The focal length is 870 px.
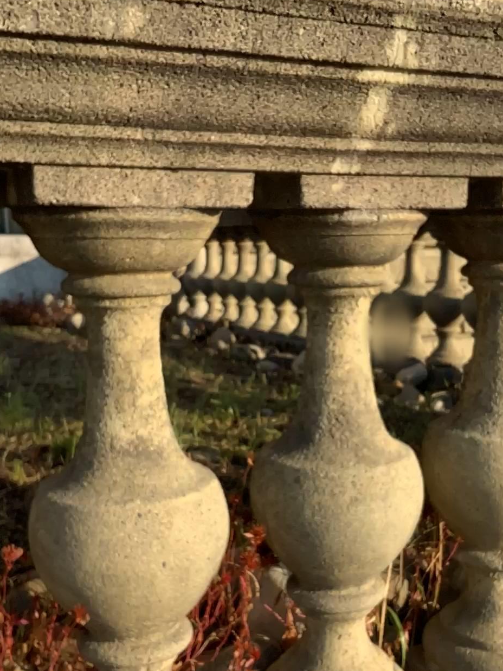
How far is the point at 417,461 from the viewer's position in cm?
115

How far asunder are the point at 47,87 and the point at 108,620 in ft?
1.65

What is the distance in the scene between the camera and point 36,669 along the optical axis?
107cm

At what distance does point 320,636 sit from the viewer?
1017 mm

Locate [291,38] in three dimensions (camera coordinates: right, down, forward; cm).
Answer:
(3, -25, 74)

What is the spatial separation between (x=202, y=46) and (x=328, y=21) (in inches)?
4.5

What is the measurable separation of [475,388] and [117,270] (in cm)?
52

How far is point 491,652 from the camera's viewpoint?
1.10 m

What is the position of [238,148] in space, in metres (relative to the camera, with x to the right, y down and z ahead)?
(-0.01, -0.17, 0.80)

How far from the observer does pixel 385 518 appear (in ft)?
3.15

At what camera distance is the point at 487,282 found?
1.08 meters

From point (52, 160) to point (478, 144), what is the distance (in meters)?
0.44

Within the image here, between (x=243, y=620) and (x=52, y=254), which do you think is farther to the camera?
(x=243, y=620)

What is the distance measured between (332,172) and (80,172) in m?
0.25

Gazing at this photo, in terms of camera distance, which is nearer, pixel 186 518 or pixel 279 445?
pixel 186 518

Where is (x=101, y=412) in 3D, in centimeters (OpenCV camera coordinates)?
(-15, 8, 86)

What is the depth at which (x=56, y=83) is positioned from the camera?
70 cm

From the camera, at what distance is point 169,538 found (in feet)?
2.75

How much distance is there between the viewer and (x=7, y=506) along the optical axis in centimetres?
176

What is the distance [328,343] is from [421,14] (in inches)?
13.6
